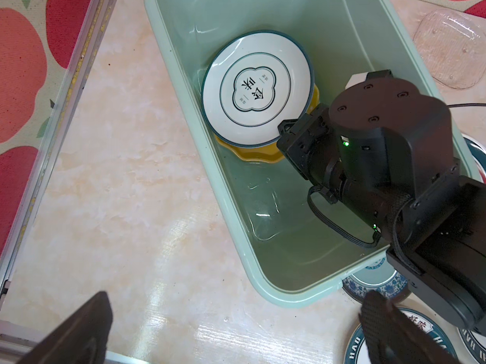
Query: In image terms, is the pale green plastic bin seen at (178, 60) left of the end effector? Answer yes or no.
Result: yes
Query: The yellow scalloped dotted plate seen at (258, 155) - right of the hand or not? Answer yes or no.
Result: yes
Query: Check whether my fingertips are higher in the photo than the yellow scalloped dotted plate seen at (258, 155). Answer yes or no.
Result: no
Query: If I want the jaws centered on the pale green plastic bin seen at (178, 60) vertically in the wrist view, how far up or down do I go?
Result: 49 mm up
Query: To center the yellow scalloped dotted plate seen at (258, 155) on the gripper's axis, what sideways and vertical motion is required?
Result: 38 mm right, 102 mm down
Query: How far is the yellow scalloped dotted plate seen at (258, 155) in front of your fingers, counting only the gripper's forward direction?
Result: 316 mm
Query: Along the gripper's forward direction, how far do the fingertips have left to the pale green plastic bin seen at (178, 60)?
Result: 222 mm
